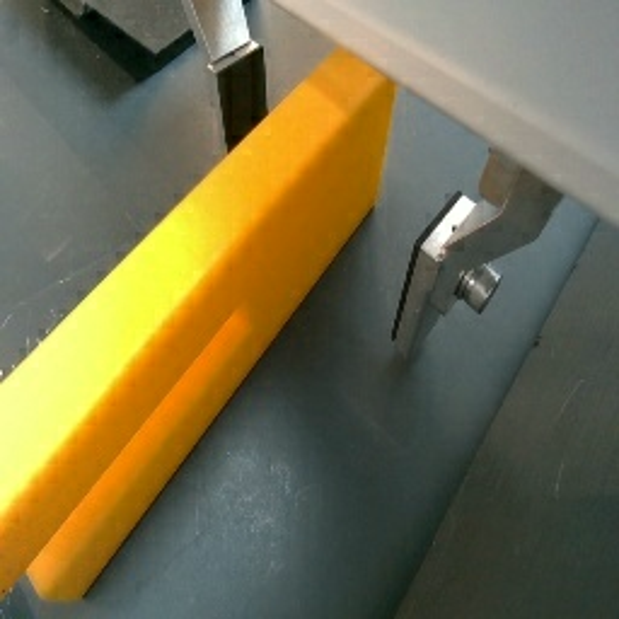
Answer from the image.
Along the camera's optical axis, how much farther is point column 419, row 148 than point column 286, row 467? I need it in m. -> Close to 0.056 m.
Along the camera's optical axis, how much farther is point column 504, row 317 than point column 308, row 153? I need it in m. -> Close to 0.039 m.
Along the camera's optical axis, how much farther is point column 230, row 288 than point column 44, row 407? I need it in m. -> Close to 0.023 m.
